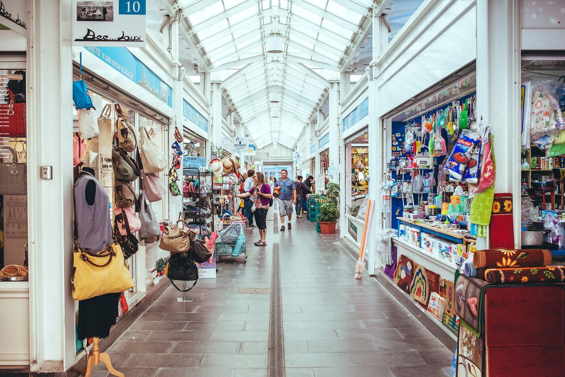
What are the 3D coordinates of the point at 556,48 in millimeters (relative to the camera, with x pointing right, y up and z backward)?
(1963, 1001, -2764)

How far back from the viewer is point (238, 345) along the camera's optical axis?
137 inches

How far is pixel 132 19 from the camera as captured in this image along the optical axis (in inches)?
114

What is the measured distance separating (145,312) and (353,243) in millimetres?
4996

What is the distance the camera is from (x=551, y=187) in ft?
14.6

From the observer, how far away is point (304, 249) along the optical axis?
8.30 m

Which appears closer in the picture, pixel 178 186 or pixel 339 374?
pixel 339 374

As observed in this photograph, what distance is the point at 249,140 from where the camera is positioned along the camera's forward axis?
81.9 feet

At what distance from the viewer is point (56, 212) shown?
279 cm

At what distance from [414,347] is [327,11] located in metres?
6.05

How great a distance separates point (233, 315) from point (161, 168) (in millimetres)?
1779

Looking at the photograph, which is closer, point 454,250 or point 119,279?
point 119,279

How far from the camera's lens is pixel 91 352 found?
2.88 m

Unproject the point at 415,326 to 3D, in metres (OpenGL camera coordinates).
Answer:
(1.35, -1.39, -3.90)

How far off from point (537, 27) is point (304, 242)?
6.96m

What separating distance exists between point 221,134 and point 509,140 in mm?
9378

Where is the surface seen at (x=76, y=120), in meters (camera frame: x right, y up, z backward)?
(-1.98, 0.65, -3.71)

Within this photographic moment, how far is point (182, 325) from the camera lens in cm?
396

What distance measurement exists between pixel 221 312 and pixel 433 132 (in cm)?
335

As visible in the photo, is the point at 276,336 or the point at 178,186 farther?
the point at 178,186

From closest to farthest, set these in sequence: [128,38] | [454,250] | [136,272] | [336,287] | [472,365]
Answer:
[472,365] < [128,38] < [454,250] < [136,272] < [336,287]

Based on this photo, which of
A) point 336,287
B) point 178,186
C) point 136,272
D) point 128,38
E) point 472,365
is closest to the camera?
point 472,365

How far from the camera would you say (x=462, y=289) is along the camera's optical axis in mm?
2484
